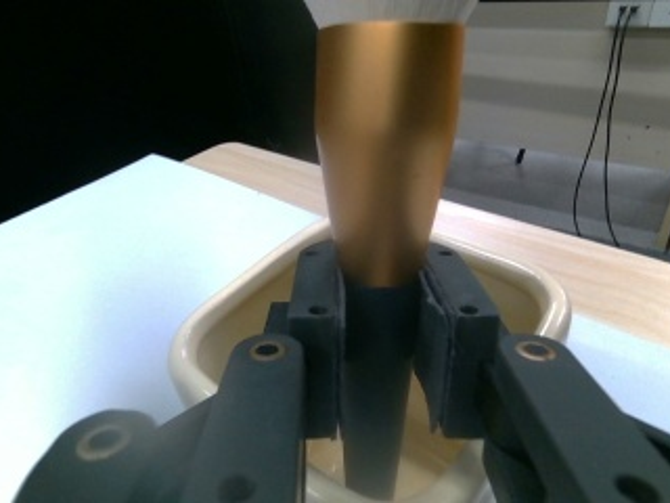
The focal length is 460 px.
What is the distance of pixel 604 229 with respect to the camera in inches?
52.83

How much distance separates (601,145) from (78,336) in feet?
4.30

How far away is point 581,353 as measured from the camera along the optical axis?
226 mm

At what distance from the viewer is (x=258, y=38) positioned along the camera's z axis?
46.43 inches

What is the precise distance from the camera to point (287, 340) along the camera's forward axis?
7.2 cm

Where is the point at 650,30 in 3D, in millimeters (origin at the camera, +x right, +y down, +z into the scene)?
(708, -496, 1009)

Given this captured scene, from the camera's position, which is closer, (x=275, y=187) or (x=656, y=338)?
(x=656, y=338)

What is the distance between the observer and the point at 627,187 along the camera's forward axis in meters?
1.39

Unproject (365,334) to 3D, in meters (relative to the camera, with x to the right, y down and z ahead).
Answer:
(0.006, 0.017, 0.092)

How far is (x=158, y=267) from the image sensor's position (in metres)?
0.34

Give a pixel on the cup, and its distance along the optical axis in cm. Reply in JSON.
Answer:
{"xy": [530, 300], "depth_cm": 11.9}

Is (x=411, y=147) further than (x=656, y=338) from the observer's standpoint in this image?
No

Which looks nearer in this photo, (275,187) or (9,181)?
(275,187)

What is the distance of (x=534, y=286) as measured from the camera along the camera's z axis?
0.383 ft

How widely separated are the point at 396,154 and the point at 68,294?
1.054 ft

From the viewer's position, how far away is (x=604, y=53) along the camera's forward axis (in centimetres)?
108.5

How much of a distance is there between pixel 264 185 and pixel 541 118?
107.2 centimetres

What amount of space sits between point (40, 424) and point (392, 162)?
24.9cm
